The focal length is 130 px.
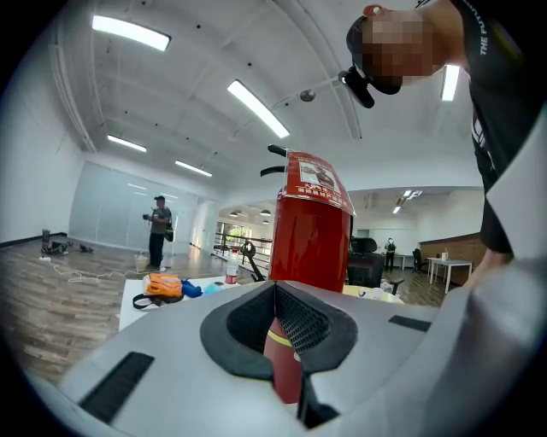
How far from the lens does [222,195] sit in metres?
5.777

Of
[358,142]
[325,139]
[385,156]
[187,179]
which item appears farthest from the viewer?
[187,179]

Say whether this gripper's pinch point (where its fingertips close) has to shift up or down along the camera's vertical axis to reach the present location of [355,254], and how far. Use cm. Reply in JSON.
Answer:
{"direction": "down", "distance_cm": 32.5}

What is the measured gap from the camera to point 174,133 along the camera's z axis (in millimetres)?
3045

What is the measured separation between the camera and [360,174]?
246.6 cm

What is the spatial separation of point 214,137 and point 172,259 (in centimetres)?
409.0

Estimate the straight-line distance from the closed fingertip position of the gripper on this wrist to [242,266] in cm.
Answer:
419.2

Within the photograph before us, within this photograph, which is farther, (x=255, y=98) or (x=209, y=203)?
(x=209, y=203)

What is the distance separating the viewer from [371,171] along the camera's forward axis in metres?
2.319

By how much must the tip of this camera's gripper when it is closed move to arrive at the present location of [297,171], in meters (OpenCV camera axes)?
(0.024, -0.118, 0.063)

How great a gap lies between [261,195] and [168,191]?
3552 mm

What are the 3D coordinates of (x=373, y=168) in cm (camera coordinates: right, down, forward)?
(212.8, -108.1, 229.7)

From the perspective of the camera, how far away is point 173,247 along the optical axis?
4.255 meters

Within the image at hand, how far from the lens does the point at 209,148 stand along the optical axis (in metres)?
3.842

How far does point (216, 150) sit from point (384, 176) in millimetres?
4899

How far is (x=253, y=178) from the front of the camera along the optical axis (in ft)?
14.717

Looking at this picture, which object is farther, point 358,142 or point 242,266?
point 242,266

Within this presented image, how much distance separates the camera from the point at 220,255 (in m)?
5.009

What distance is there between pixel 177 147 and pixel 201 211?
2910 mm

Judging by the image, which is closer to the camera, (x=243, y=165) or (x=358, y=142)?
(x=358, y=142)

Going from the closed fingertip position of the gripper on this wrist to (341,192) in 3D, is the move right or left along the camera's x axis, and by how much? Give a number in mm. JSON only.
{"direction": "right", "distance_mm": 88}

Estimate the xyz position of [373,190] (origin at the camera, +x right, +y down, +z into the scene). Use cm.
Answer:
(210.6, -58.8, 231.9)

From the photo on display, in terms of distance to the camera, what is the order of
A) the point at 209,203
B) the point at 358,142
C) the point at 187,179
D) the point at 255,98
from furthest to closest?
the point at 209,203 → the point at 187,179 → the point at 358,142 → the point at 255,98

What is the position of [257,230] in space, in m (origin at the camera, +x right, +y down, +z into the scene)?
(-0.762, 0.568, 5.799)

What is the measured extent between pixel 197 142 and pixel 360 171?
4.846 metres

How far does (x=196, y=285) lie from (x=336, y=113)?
3.557 m

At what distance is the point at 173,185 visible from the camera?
13.589ft
